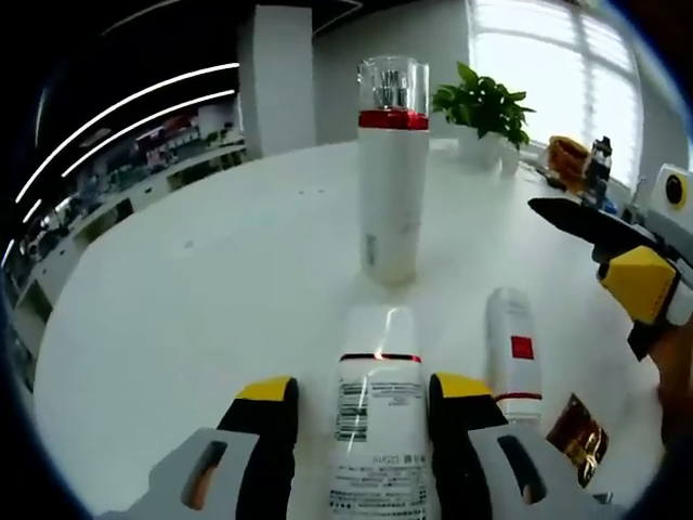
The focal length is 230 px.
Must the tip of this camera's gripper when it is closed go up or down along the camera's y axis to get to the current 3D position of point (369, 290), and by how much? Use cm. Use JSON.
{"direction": "up", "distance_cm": 3.7}

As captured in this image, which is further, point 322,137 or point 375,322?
point 322,137

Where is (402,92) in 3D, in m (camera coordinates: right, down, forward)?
(0.027, -0.111, 0.106)

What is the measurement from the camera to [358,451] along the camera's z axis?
0.07 m

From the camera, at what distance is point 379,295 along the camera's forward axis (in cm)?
17.9

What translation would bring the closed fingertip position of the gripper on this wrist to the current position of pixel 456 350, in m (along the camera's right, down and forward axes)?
(0.068, 0.000, 0.011)

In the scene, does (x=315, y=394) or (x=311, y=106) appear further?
(x=311, y=106)

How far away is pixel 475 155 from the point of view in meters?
0.60

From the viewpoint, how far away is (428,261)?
0.21 m

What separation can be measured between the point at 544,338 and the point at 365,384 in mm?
150

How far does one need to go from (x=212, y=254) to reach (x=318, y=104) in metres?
3.91

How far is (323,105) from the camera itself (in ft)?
9.60

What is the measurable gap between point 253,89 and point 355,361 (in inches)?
111.83

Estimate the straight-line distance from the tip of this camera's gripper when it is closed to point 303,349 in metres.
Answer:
0.04

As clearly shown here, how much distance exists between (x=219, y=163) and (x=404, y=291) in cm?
332.2

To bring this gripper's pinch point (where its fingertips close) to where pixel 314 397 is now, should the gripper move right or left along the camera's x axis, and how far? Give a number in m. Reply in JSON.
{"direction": "left", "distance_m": 0.022}

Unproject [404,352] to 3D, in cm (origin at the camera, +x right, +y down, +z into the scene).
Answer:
(2.3, 3.9, 10.7)

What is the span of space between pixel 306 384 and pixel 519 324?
0.13 m

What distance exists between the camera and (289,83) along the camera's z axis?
1845 millimetres

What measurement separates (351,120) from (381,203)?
3331mm

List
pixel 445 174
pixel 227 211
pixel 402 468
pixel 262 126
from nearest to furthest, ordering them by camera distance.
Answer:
pixel 402 468, pixel 227 211, pixel 445 174, pixel 262 126

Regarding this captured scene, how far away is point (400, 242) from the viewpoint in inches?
6.53

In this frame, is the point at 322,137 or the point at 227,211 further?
the point at 322,137

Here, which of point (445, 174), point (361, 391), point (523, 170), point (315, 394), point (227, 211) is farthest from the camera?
point (523, 170)

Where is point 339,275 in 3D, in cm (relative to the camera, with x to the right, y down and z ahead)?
(-1.6, 0.2, 19.8)

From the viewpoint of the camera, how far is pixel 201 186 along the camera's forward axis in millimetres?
535

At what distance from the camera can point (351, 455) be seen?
0.07 meters
